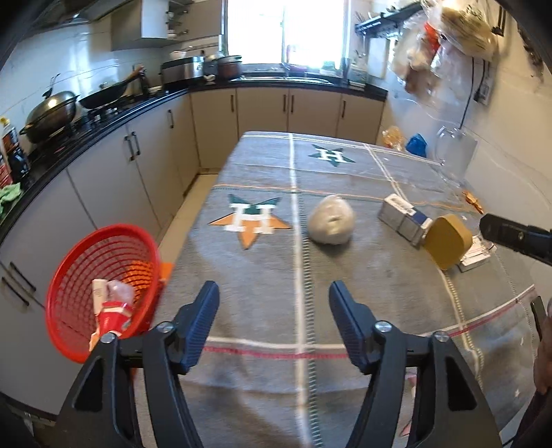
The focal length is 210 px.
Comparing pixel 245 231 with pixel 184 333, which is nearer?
pixel 184 333

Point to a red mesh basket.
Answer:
[103,289]

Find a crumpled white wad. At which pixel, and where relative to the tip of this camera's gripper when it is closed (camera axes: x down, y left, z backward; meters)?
[332, 219], offset (-0.045, -0.063, -0.093)

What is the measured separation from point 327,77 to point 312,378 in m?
2.067

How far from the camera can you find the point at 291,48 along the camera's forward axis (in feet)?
4.046

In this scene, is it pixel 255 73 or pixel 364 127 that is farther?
pixel 255 73

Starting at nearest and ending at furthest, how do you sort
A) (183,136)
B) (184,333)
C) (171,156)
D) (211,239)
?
(184,333) → (211,239) → (171,156) → (183,136)

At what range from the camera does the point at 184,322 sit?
0.256 ft

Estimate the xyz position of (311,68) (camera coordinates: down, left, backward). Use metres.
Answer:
(-1.471, -0.332, -1.509)

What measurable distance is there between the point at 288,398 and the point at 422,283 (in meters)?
0.204

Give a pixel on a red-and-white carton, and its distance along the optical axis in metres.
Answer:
(109, 310), 0.213 metres

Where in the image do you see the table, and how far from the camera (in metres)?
[262, 172], 0.369 metres

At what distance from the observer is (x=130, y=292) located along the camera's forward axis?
0.270 m

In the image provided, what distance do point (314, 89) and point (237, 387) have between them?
61.41 inches

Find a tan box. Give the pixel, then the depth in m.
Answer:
[447,239], 0.211 m

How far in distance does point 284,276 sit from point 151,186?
109.1 centimetres

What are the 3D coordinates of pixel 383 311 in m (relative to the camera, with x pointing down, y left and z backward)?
(0.086, -0.114, -0.189)

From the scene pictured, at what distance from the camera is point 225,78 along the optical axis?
4.667 ft

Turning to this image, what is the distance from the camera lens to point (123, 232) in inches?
9.97

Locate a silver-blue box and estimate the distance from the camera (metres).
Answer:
(404, 221), 0.258 metres

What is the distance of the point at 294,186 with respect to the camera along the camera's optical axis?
0.344 m

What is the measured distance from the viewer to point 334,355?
15.8 centimetres

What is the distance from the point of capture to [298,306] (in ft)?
0.636
